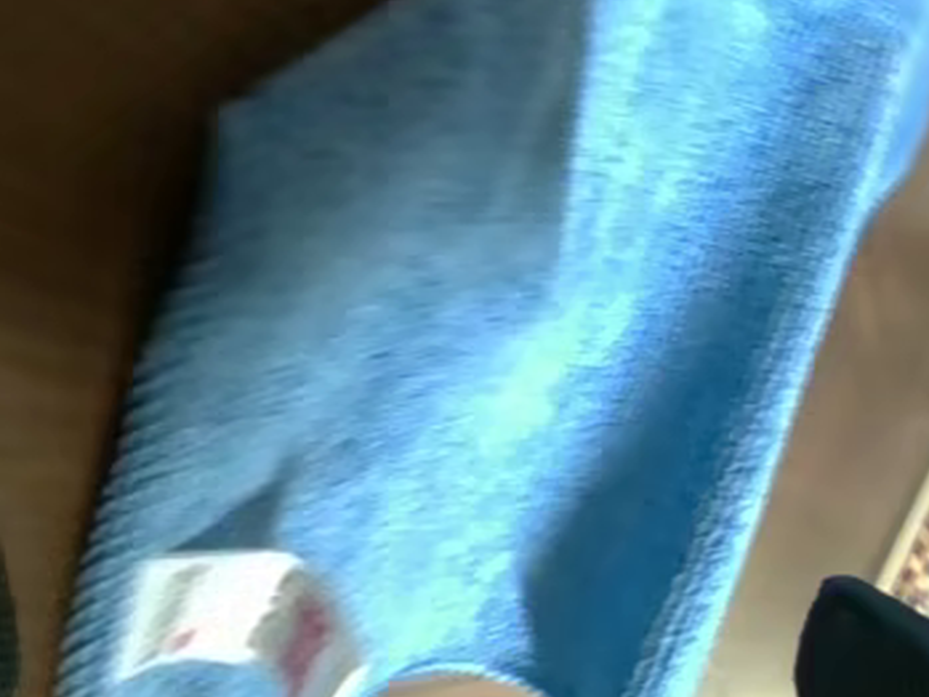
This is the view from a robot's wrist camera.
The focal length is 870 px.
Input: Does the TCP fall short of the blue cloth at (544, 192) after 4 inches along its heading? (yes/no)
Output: no
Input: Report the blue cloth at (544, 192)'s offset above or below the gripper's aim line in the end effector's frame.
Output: up 1.2 inches
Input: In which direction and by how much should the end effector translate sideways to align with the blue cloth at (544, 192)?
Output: right 0.9 inches
